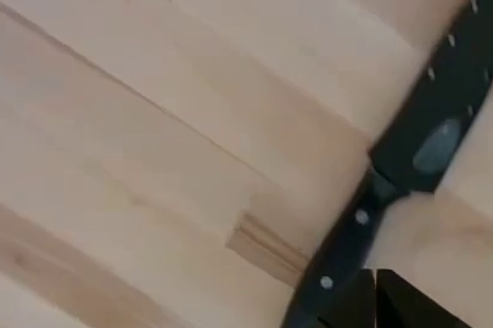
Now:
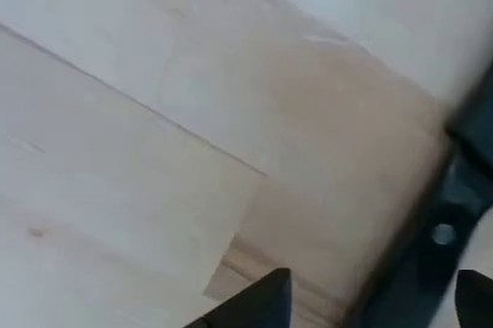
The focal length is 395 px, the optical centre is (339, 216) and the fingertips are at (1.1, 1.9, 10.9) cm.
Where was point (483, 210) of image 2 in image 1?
[386, 204]
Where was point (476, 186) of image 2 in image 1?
[384, 188]
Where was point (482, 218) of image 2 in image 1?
[387, 208]
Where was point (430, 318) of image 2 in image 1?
[354, 267]
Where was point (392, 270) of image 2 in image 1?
[333, 237]
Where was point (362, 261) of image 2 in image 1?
[319, 232]
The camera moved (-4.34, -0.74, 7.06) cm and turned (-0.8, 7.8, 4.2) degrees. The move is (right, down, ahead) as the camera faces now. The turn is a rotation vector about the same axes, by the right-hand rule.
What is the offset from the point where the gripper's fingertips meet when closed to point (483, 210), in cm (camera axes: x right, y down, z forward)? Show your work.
In image 1: (386, 204)
Lens distortion: small
With the camera's turn undone = (386, 204) rotated by (0.8, -7.8, -4.2) degrees = (331, 197)
Shift in x = 331 - 483 = -152 px
Pixels from centre = 331 - 339 = -8 px
Depth = (focal length × move right - pixels from centre × move ahead) / shift = (395 × (-4.34) - (-8) × 7.06) / (-152) = (-1714.3 - (-56.48)) / (-152) = -1657.82 / (-152) = 10.9 cm
Right of the camera = (x - centre x) × depth / focal length = (483 - 339) × 10.9 / 395 = 4.0 cm
Down from the camera = (y - centre y) × depth / focal length = (210 - 216) × 10.9 / 395 = -0.2 cm
From the fingertips = (right, down, depth) - fingertips = (4.0, -0.2, 10.9) - (1.1, 1.9, 10.9) = (2.9, -2.1, 0.0) cm
Is that point where the fingertips would close? no
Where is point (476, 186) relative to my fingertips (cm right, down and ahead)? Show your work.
In image 1: (384, 188)
Lens distortion: small
With the camera's turn undone = (384, 188) rotated by (0.8, -7.8, -4.2) degrees = (328, 181)
Shift in x = 328 - 476 = -148 px
Pixels from centre = 328 - 339 = -11 px
Depth = (focal length × move right - pixels from centre × move ahead) / shift = (395 × (-4.34) - (-11) × 7.06) / (-148) = (-1714.3 - (-77.66)) / (-148) = -1636.64 / (-148) = 11.1 cm
Right of the camera = (x - centre x) × depth / focal length = (476 - 339) × 11.1 / 395 = 3.8 cm
Down from the camera = (y - centre y) × depth / focal length = (186 - 216) × 11.1 / 395 = -0.8 cm
From the fingertips = (right, down, depth) - fingertips = (3.8, -0.8, 11.1) - (1.1, 1.9, 10.9) = (2.7, -2.7, 0.2) cm
Is that point where the fingertips would close? no
